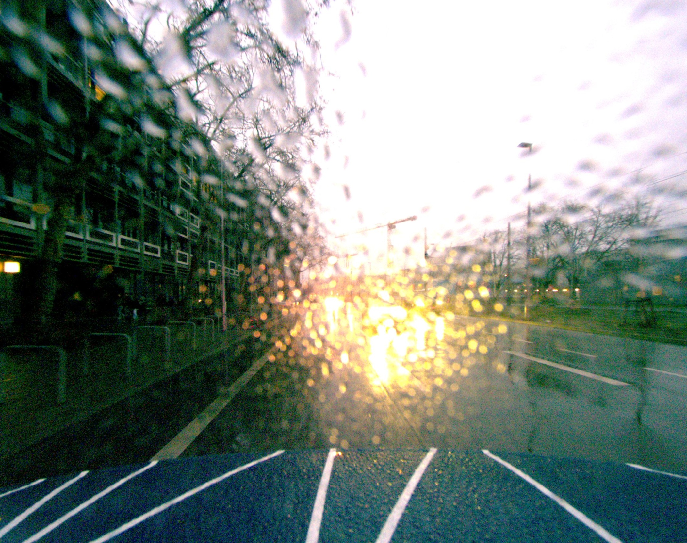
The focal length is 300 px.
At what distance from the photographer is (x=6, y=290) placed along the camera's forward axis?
12669 millimetres

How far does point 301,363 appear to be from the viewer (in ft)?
24.3

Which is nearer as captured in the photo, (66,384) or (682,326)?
(66,384)

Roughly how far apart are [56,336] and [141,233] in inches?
502

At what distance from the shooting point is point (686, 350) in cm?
760

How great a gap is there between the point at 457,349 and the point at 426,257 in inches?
1086

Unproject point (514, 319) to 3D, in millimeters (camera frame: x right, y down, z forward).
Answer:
(8934, 2589, 15730)

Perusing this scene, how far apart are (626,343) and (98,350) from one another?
1625 centimetres

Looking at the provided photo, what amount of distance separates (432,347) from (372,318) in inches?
211

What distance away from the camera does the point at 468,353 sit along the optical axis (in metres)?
8.08

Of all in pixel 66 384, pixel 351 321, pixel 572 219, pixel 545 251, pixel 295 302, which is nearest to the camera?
pixel 66 384

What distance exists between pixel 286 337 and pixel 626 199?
13.7 m

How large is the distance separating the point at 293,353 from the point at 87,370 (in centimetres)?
497

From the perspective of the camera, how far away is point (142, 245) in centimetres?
2043

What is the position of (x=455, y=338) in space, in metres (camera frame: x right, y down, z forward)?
(3.97, 2.43, 10.54)

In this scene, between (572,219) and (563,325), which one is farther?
(572,219)

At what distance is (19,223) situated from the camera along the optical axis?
43.2 ft

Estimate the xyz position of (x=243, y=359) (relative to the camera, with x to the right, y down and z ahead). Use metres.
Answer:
(-2.81, 2.47, 8.03)

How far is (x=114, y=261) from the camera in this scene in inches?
698

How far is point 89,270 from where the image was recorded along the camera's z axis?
63.7ft

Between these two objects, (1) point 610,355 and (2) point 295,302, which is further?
(2) point 295,302

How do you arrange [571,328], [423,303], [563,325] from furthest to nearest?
[423,303]
[563,325]
[571,328]

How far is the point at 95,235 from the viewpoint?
57.8 ft
